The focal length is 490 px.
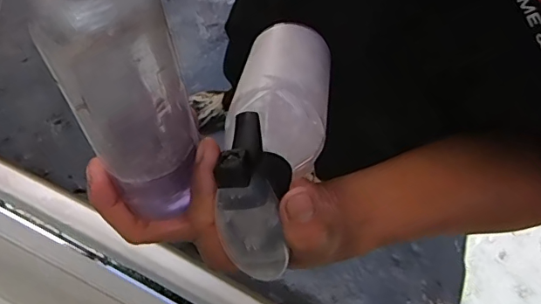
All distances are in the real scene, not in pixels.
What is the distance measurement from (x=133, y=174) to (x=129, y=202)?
0.035 meters

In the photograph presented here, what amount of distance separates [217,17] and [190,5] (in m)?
0.100

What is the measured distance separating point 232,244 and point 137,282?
380mm

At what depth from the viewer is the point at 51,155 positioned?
1442 mm

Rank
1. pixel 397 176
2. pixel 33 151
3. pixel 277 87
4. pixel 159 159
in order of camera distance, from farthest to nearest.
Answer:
pixel 33 151 → pixel 397 176 → pixel 277 87 → pixel 159 159

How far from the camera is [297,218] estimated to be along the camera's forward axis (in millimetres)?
254

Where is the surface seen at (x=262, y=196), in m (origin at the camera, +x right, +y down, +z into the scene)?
(-0.004, 0.023, 0.248)

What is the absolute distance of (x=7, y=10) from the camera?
1.530 metres

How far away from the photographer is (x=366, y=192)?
1.211 feet

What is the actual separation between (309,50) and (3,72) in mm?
1406

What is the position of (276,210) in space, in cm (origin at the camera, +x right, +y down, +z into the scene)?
(0.3, 3.0, 25.2)

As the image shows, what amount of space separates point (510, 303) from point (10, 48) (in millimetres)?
1642

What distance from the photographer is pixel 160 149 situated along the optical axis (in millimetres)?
248

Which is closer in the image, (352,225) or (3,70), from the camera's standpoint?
(352,225)

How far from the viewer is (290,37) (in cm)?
39.1

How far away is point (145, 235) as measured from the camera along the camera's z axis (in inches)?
11.18

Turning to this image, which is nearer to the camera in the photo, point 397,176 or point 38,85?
point 397,176

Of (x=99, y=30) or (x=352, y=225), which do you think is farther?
(x=352, y=225)

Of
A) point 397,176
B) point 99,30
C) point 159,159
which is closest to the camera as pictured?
point 99,30

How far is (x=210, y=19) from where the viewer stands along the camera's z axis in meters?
1.531

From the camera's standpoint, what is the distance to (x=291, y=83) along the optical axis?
1.084 feet

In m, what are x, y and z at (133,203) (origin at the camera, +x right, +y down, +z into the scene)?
(-0.076, 0.028, 0.270)
